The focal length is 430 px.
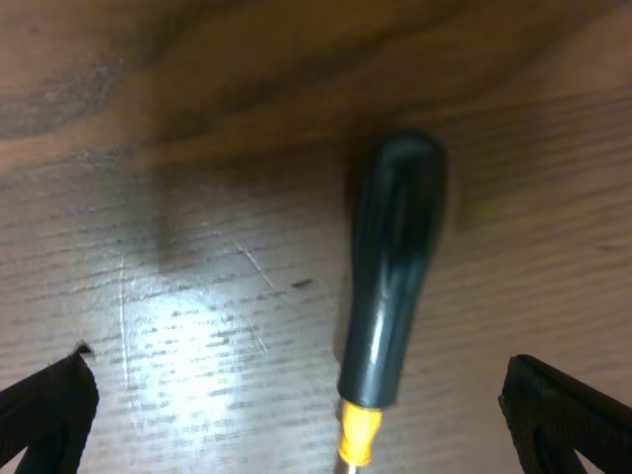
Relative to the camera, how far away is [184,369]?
13.3 centimetres

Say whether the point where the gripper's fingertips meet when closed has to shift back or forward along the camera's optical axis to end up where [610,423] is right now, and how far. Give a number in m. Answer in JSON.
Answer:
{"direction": "back", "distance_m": 0.027}

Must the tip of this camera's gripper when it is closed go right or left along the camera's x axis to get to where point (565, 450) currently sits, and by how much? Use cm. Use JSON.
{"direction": "right", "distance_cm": 5.0}

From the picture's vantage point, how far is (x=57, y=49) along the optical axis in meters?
0.105

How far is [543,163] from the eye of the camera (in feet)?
0.403

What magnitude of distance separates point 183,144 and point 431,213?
0.224 feet

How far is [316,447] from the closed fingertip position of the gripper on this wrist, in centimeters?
6.2

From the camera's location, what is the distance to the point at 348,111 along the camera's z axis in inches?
4.53

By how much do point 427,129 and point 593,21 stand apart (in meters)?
0.050

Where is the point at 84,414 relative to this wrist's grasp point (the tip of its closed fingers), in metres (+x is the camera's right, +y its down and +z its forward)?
(-0.045, 0.004, -0.005)

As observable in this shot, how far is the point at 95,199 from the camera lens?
0.381 feet

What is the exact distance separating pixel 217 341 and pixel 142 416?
3.8 cm

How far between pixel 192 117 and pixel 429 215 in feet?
0.221

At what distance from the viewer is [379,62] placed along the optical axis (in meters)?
0.112

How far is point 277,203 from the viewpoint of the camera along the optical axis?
4.74 inches

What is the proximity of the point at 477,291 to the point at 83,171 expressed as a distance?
12.0cm

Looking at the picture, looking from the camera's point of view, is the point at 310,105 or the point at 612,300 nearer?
the point at 310,105

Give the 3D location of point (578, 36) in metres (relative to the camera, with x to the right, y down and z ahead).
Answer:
(0.069, -0.053, 0.114)

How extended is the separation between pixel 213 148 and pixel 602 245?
118 mm

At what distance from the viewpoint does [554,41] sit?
114mm

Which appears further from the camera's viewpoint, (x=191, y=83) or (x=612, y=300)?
(x=612, y=300)

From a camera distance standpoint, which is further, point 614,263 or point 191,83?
point 614,263

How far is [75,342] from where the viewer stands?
0.128 meters

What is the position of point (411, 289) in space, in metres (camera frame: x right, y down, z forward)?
(0.025, 0.014, 0.115)

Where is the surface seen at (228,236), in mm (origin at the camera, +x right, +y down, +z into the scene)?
(-25, 0, 122)
